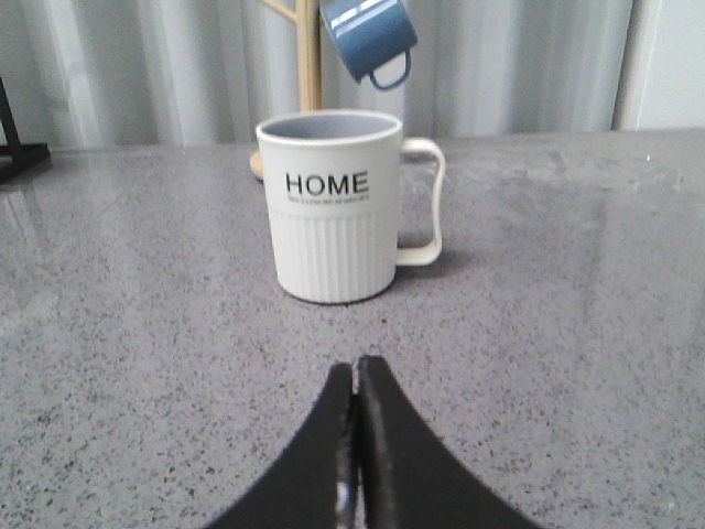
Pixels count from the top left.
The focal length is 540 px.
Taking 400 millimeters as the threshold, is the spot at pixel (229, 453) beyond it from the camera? Nope
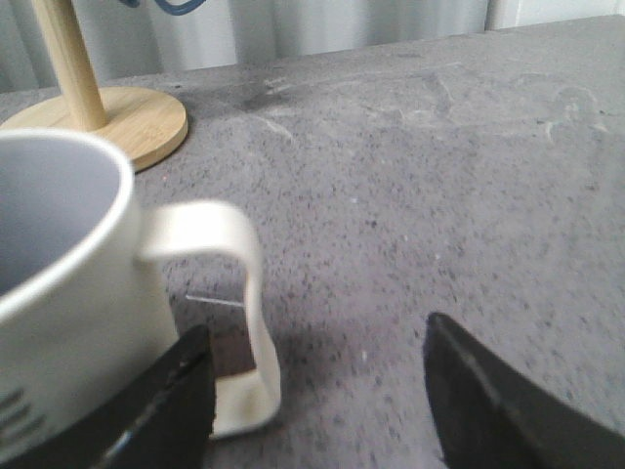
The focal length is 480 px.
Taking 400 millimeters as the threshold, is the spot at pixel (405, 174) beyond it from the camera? Nope
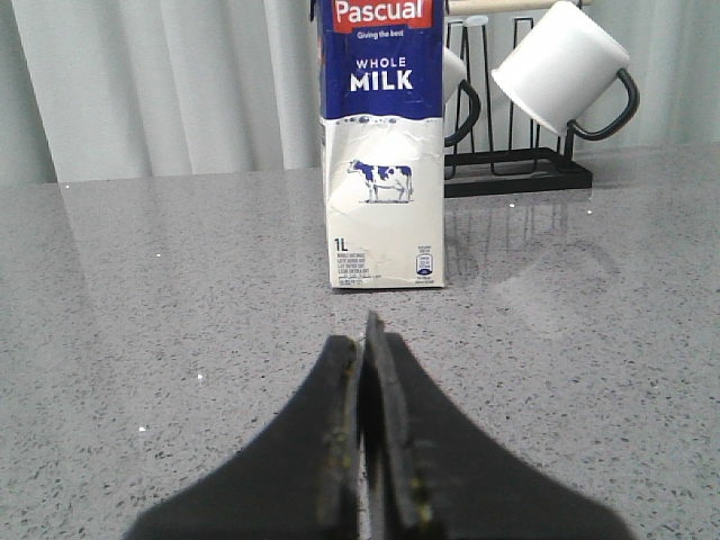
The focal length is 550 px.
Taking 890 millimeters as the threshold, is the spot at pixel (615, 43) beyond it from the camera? Nope
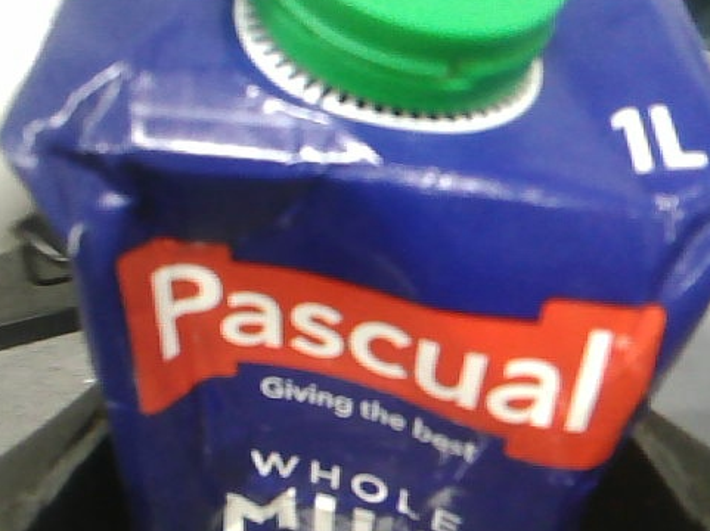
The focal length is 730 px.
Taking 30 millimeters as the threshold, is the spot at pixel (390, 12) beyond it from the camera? Yep
